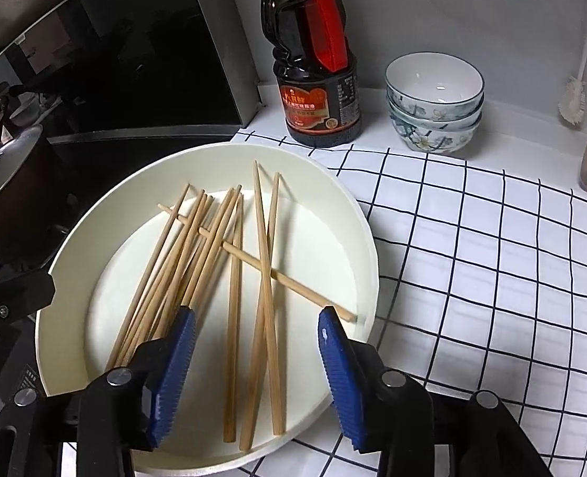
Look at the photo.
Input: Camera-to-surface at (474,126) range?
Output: 0.302 m
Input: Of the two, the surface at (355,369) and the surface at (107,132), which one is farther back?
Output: the surface at (107,132)
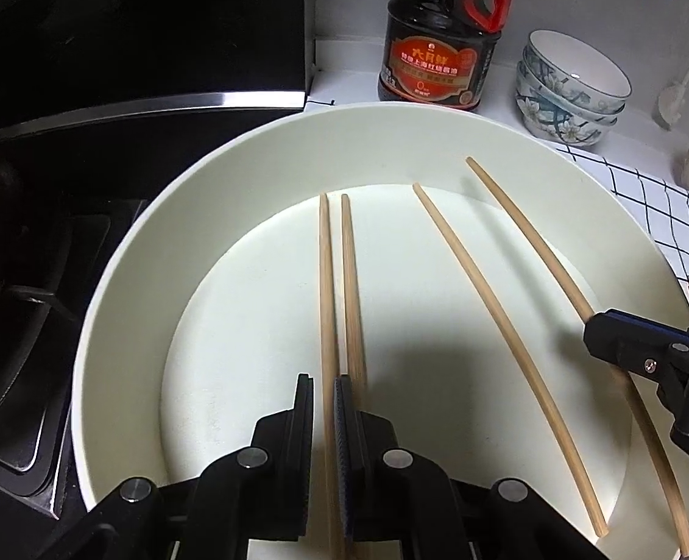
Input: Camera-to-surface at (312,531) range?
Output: 0.131 m
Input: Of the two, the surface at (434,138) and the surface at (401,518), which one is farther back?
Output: the surface at (434,138)
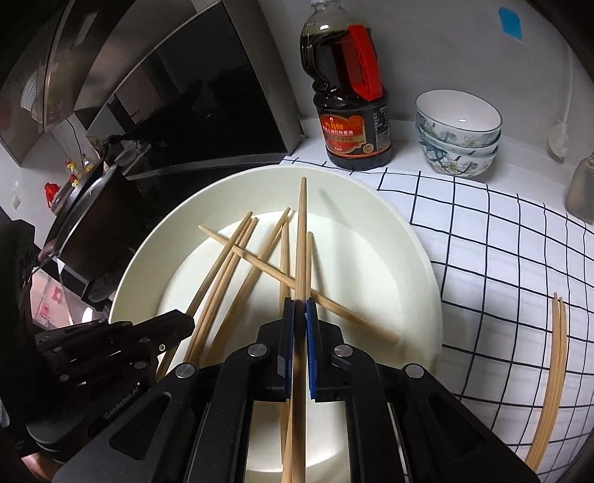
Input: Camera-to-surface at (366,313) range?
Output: 0.169 m
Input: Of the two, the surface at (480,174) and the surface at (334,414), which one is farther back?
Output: the surface at (480,174)
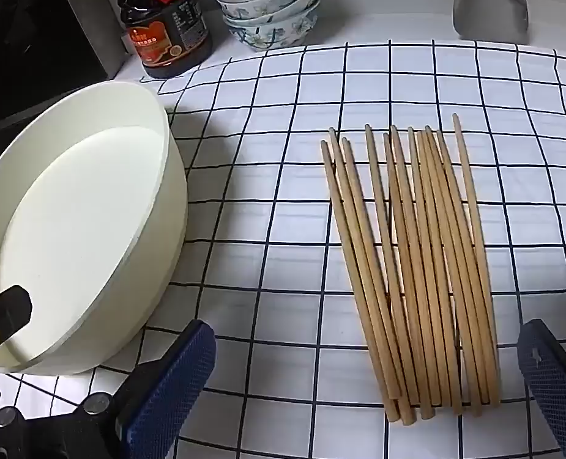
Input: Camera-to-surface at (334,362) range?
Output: 0.238 m
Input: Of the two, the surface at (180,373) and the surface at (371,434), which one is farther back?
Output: the surface at (371,434)
